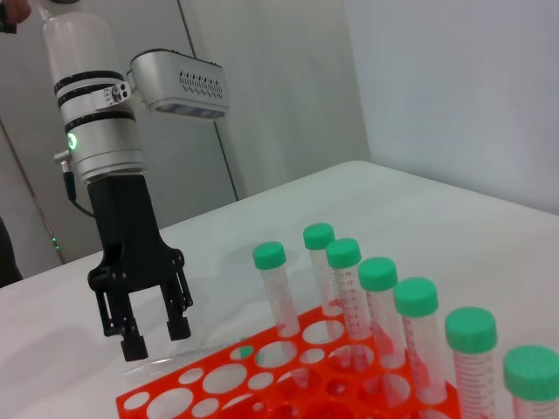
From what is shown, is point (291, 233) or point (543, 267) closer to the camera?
point (543, 267)

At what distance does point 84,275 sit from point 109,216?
327 millimetres

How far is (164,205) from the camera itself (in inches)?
85.13

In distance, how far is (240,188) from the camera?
2159 millimetres

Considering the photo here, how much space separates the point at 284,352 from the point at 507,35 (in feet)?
1.345

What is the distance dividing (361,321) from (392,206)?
1.225 feet

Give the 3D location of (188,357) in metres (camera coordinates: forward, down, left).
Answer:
(0.478, 0.132, 0.087)

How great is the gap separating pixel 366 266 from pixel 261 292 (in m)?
0.272

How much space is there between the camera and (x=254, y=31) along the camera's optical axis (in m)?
1.501

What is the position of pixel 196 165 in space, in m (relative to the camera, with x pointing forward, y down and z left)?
(2.157, -0.187, 0.363)

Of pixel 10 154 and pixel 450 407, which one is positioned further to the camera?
pixel 10 154

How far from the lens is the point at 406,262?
1.821ft

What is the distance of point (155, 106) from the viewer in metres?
0.381

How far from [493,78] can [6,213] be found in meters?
1.902

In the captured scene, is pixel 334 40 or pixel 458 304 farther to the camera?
pixel 334 40

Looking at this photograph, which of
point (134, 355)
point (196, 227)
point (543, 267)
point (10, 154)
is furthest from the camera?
point (10, 154)

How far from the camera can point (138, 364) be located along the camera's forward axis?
0.484 m

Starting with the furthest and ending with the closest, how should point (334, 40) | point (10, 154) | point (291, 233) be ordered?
point (10, 154) > point (334, 40) > point (291, 233)

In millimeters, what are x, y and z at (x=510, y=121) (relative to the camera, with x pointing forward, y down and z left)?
(598, -100, -252)

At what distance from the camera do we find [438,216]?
25.19 inches

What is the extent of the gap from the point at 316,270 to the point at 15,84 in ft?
6.072

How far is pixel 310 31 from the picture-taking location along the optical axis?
1236 millimetres

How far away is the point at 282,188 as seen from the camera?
2.861ft
